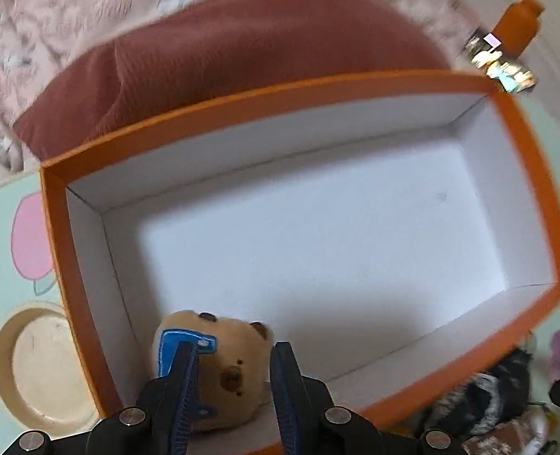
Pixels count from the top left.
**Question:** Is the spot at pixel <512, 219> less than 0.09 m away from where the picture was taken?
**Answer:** no

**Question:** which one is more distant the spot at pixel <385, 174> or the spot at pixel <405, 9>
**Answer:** the spot at pixel <405, 9>

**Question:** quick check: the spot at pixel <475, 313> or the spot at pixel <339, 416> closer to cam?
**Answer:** the spot at pixel <339, 416>

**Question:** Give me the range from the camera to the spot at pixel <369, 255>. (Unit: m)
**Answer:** 0.185 m

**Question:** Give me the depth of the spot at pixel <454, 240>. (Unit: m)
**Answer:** 0.198 m

